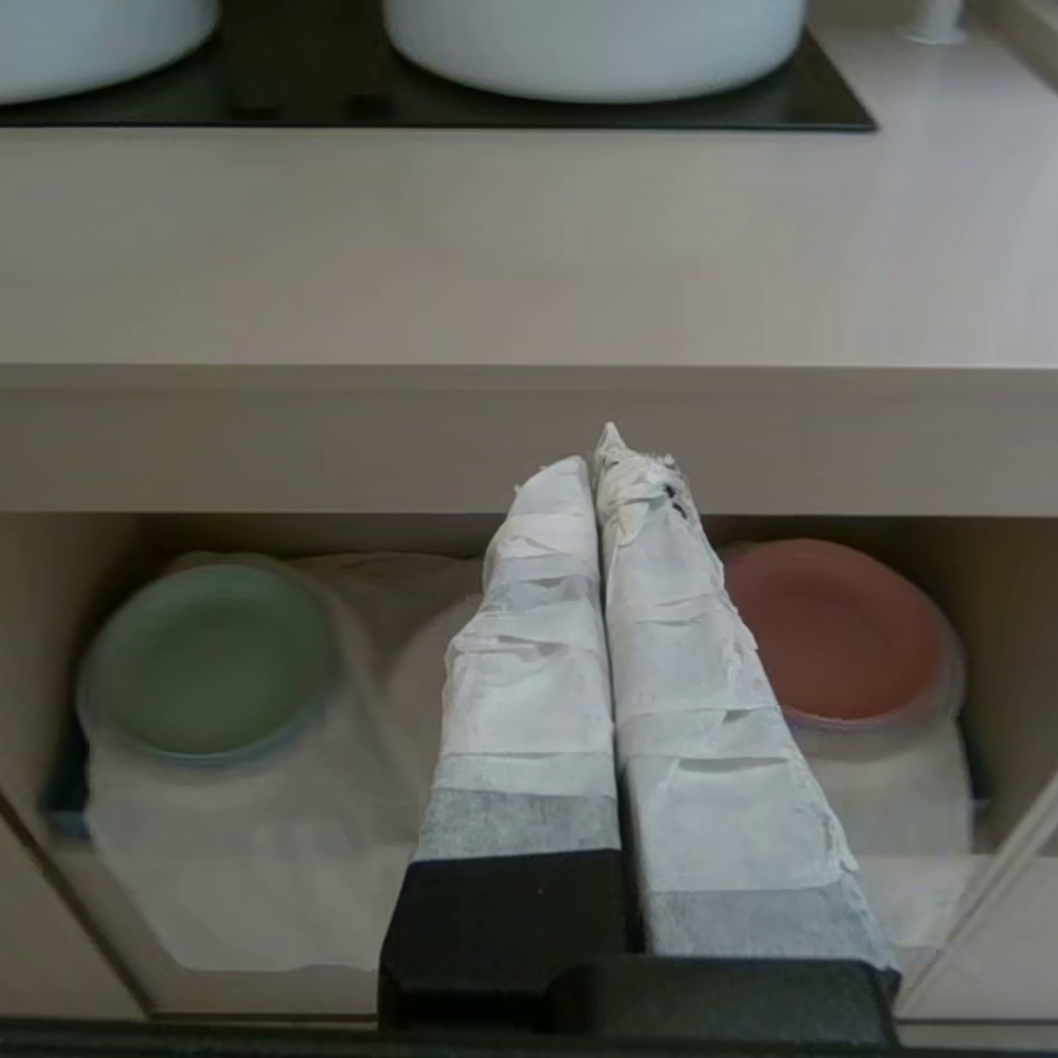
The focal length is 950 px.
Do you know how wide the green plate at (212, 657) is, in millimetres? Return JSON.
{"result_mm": 193}
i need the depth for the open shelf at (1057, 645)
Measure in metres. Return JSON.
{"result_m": 0.696}
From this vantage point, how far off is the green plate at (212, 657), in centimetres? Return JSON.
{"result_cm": 82.5}
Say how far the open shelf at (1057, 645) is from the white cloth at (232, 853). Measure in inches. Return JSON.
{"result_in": 25.8}
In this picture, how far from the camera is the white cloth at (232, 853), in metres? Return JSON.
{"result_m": 0.765}
